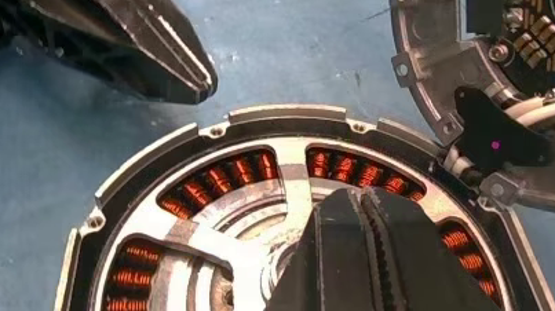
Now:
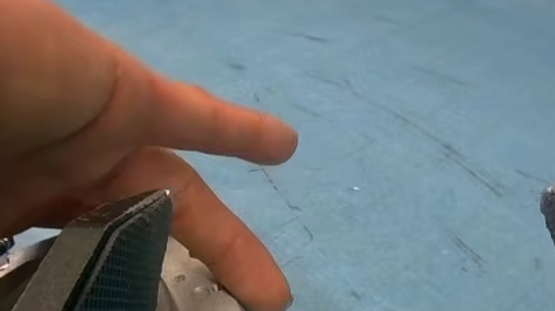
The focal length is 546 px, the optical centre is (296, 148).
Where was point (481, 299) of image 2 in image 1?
out of view
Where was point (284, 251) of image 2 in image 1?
hidden
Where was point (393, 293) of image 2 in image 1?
out of view
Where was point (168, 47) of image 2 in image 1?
out of view
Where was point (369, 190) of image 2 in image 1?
out of view
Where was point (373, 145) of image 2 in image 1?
out of view
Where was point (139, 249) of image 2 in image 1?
on the gripper
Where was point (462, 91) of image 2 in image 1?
out of view
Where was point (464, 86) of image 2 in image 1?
out of view
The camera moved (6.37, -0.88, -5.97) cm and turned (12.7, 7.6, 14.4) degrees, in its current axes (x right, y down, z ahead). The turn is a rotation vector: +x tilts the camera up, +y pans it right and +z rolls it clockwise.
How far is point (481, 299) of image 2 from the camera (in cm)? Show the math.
Match in image 1: out of view, so can't triangulate
Depth ≈ 20.5 cm
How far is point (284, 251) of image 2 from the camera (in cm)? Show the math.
Match in image 1: hidden, so can't triangulate
Depth ≈ 22.8 cm
